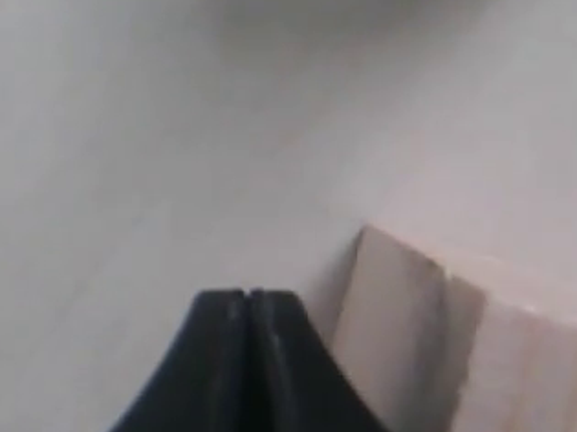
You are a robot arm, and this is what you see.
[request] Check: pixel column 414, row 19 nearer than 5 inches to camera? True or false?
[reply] False
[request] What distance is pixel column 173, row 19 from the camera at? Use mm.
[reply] Roughly 172 millimeters
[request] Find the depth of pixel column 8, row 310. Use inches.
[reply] Roughly 6.8 inches
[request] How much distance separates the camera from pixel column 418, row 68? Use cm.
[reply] Roughly 17.7 centimeters
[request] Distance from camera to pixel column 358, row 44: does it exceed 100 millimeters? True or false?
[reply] True
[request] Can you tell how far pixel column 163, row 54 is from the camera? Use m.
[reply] Roughly 0.173 meters
